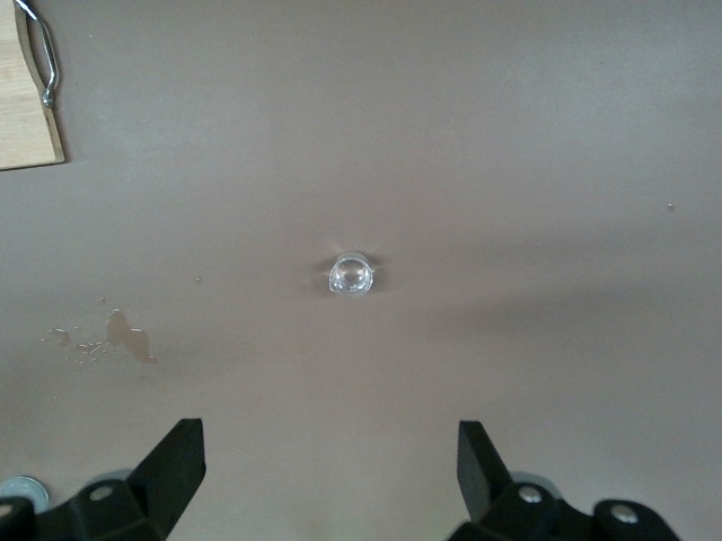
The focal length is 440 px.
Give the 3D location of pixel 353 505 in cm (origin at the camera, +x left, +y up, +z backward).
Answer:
(1.5, -34.0, -63.1)

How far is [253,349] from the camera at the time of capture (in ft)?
1.89

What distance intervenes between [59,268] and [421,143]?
48.0 cm

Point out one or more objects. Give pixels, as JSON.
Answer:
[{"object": "glass", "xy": [352, 274]}]

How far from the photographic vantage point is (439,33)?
490 mm

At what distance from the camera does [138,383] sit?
0.59 metres

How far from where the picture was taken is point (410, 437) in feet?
1.99

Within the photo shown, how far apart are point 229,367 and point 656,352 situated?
0.57 meters

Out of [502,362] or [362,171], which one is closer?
[362,171]

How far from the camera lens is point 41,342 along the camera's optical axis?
1.878 feet

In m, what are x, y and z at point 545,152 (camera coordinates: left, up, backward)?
(-0.217, 0.143, -0.520)

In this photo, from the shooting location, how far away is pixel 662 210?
53.6cm

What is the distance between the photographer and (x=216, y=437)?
606 mm

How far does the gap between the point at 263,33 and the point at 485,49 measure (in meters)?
0.25

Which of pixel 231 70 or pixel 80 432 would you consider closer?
pixel 231 70

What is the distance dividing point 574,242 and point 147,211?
0.53 m

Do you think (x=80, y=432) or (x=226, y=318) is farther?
(x=80, y=432)

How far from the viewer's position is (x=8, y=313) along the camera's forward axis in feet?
1.85
